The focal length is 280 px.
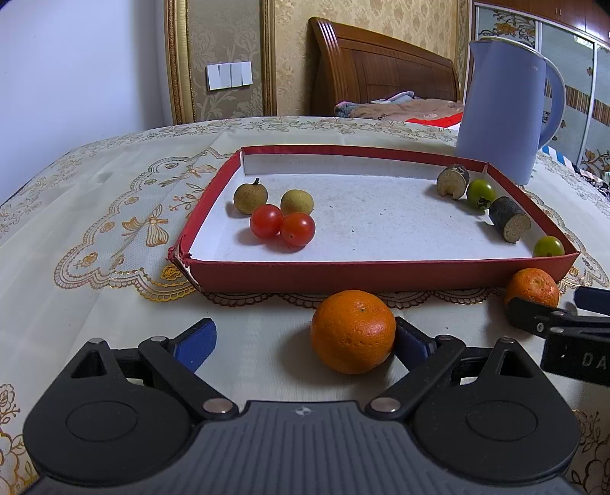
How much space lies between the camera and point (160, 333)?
15.1cm

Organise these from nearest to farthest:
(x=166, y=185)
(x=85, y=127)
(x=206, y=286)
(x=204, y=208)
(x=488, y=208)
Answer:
(x=206, y=286), (x=204, y=208), (x=488, y=208), (x=166, y=185), (x=85, y=127)

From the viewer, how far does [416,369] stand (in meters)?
0.075

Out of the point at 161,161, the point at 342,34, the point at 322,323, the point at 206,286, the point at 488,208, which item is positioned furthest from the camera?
the point at 342,34

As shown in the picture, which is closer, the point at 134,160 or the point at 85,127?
the point at 134,160

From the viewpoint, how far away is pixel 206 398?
62 millimetres

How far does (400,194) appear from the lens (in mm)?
282

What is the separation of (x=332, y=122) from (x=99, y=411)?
1.935 ft

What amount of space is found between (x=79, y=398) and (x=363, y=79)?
1.451 m

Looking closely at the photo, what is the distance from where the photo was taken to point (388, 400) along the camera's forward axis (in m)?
0.062

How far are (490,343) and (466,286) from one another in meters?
0.046

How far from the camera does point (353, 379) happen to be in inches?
5.28

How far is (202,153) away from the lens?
0.393 m

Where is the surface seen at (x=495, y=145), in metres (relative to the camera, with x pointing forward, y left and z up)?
(0.340, -0.294, 0.164)

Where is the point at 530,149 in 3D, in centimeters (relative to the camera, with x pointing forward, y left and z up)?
(32.2, -36.4, 16.6)

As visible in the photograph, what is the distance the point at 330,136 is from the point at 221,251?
0.327 metres

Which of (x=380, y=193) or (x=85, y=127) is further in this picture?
(x=85, y=127)

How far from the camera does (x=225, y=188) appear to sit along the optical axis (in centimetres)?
25.4

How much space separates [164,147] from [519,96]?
0.583 metres

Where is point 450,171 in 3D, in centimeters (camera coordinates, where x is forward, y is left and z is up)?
(26.6, -15.8, 8.7)

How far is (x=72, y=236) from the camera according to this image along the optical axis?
0.756ft

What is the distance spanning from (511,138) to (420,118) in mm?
862

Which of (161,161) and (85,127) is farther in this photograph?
(85,127)
